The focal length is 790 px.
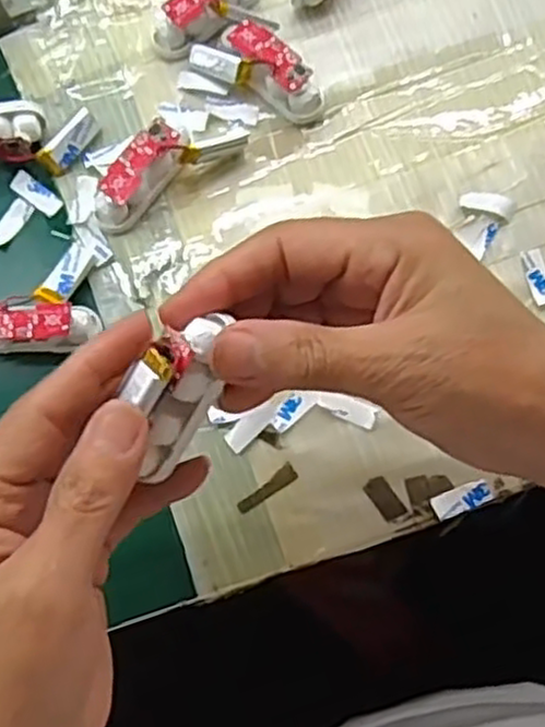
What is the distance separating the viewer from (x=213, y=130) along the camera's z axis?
15.18 inches

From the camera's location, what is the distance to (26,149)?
370mm

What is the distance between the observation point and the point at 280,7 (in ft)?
1.320

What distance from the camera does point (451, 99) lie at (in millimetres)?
393

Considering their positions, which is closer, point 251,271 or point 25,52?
point 251,271

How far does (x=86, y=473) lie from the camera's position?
0.745 ft

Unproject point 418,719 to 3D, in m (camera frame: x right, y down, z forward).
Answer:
(0.075, 0.183, 0.405)

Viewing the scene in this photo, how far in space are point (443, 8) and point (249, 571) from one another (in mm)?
293

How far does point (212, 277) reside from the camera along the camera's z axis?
9.90 inches

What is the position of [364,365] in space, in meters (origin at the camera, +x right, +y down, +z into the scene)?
(0.027, 0.001, 0.238)

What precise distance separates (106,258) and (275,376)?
15.8 centimetres

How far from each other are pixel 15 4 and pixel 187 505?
0.268 meters

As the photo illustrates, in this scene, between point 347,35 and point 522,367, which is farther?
point 347,35

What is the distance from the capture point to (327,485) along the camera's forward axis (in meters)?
0.347

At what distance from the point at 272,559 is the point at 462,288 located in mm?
155

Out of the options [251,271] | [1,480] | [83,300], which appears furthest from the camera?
[83,300]

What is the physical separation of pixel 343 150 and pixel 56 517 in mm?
241

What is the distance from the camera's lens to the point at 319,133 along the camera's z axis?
38.8cm

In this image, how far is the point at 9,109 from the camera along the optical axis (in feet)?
1.211

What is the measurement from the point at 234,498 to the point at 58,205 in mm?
164

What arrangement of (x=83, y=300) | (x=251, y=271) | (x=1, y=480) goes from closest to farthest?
(x=1, y=480), (x=251, y=271), (x=83, y=300)

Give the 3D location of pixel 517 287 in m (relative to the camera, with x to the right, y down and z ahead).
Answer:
(0.113, -0.035, 0.370)
